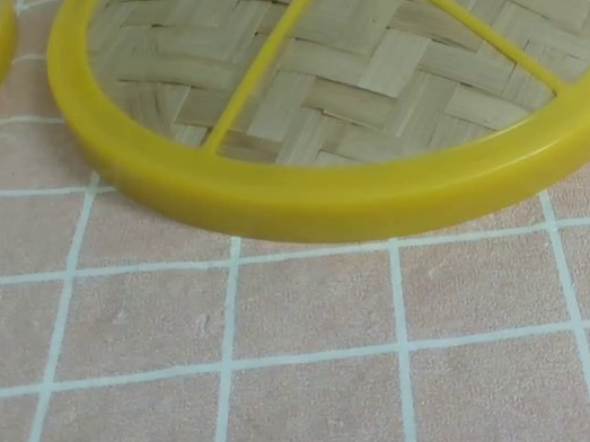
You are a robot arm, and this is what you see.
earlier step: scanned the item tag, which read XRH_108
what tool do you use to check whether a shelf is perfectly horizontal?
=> a spirit level
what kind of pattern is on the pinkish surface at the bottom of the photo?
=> it has a grid of white lines.
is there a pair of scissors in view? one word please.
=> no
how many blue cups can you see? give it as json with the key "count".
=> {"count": 0}
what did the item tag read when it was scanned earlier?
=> the tag read XRH_108.
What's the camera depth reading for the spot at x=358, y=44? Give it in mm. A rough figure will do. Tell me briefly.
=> Close to 336 mm.
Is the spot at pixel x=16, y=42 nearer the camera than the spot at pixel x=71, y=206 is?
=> nope
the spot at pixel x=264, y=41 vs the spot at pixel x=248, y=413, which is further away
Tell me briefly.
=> Farther: the spot at pixel x=264, y=41
